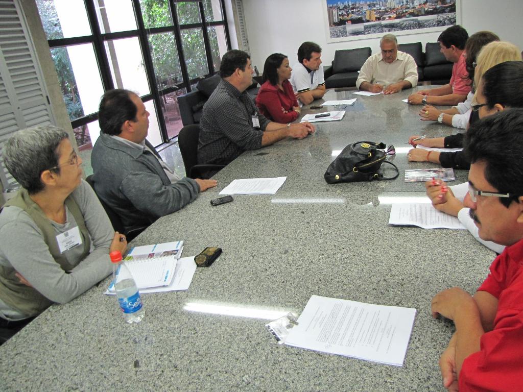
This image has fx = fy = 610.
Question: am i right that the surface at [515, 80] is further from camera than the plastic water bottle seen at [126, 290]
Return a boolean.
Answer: true

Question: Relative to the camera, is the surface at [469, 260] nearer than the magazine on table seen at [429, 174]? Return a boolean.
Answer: true

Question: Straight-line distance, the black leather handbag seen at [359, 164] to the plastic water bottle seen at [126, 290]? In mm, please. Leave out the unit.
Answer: 1208

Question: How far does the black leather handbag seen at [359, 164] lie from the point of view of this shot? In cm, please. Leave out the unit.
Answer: 267.2

